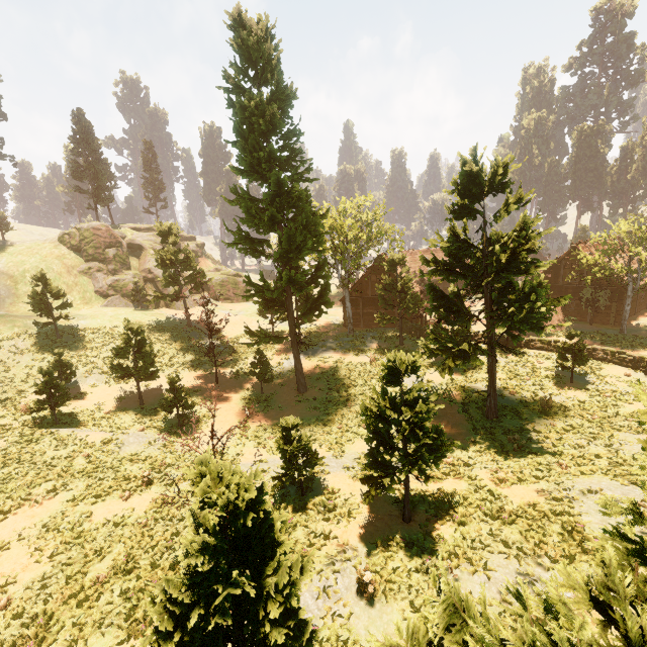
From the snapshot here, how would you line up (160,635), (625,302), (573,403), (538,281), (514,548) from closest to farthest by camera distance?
(160,635)
(514,548)
(538,281)
(573,403)
(625,302)

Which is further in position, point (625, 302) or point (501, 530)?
point (625, 302)

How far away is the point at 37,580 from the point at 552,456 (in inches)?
784

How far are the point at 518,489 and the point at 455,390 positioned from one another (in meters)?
9.61

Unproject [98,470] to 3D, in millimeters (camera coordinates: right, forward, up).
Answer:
(-10837, 15586, -7087)

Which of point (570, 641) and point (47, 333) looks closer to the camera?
point (570, 641)

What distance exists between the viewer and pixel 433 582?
344 cm

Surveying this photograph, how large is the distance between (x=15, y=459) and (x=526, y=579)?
69.9 feet

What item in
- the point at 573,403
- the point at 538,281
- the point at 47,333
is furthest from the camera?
the point at 47,333

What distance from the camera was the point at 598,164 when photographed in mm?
74375

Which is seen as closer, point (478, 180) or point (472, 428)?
point (478, 180)

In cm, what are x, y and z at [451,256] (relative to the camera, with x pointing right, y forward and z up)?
(684, 1731, 360)

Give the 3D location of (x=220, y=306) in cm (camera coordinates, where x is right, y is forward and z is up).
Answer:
(-1521, 4794, 247)

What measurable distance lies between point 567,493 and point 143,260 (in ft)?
167

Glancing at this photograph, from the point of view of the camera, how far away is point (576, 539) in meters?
9.56

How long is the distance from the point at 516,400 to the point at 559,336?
15651mm

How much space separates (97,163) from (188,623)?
58.6 meters

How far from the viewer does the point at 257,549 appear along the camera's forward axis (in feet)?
20.2

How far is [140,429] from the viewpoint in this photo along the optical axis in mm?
20078

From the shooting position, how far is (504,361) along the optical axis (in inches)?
1023

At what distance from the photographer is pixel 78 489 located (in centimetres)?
1429

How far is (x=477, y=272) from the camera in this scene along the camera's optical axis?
59.2ft

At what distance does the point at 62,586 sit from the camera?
33.4ft
